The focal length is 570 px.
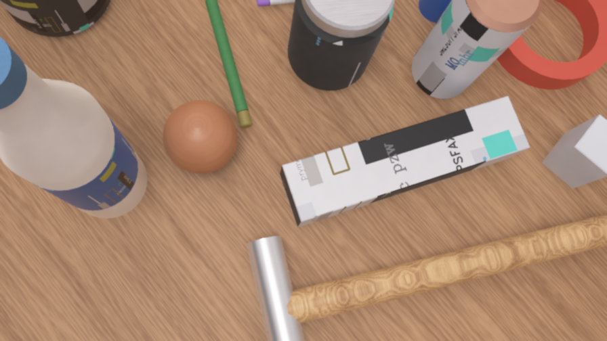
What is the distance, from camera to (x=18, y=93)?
0.242 m

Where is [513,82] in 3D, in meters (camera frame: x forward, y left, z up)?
(0.506, -0.187, 0.078)

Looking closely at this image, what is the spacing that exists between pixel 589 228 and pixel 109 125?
1.218 feet

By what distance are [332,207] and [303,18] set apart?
5.49 inches

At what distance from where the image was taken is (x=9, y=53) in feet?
0.756

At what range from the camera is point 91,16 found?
1.524 feet

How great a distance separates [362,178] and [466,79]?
11.5 cm

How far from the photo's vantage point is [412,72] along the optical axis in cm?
49.1

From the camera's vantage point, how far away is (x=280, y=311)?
1.366ft

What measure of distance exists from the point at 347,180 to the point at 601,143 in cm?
20.2

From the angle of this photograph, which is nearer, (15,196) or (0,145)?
(0,145)

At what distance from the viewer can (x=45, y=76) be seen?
1.531 feet

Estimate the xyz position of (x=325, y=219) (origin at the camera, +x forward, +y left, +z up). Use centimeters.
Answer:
(46.2, -1.8, -4.0)

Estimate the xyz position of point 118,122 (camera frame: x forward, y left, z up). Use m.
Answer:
(0.464, 0.151, 0.040)

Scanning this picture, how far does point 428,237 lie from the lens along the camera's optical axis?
0.467 m

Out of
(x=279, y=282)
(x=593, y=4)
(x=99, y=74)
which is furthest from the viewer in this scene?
(x=593, y=4)

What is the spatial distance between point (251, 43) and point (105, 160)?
0.659 feet

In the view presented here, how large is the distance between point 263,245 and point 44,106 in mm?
202

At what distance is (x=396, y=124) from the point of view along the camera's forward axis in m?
0.486

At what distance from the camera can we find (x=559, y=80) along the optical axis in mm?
487

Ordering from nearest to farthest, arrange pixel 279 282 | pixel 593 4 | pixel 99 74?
pixel 279 282
pixel 99 74
pixel 593 4

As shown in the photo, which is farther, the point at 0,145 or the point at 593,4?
the point at 593,4
